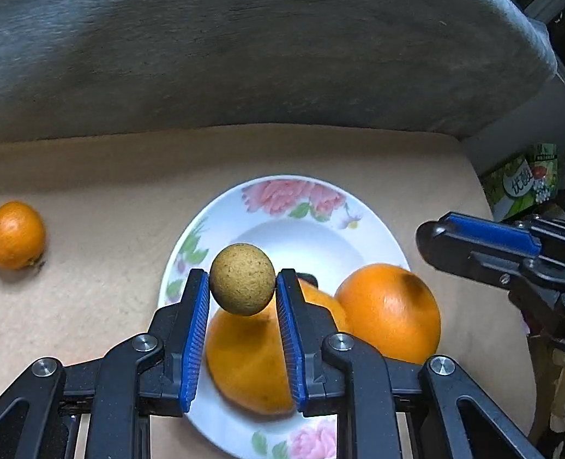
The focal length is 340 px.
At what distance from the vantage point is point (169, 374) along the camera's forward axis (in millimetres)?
72

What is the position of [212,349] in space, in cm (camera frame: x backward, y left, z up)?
(-15.1, 3.2, -5.8)

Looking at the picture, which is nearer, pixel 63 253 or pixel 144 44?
pixel 144 44

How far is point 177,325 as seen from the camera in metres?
0.087

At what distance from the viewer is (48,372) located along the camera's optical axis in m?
0.061

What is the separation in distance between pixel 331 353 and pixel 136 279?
0.134 meters

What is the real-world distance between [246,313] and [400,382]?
0.204 ft

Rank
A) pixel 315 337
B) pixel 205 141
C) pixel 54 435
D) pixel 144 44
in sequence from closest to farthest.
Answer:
pixel 54 435 → pixel 315 337 → pixel 144 44 → pixel 205 141

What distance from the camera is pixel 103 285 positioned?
0.165 metres

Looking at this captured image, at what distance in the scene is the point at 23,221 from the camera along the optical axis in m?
0.128

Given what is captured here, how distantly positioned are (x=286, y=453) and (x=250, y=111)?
209mm

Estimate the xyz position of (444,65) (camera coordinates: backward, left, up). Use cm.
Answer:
(-22.1, -13.3, 12.5)

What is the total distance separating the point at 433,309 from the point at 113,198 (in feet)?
0.646

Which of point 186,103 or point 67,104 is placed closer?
point 67,104

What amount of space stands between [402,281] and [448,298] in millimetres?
148

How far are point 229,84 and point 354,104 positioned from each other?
0.388 ft

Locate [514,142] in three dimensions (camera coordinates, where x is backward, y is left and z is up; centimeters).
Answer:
(-51.9, -45.4, 15.0)

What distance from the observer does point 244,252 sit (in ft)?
0.391

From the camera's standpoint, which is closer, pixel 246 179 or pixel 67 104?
pixel 67 104

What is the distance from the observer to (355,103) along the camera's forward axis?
24.5cm

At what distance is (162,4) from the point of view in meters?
0.100

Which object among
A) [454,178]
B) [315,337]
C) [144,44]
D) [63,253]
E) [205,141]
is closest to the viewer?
[315,337]

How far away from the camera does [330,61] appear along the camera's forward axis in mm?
183
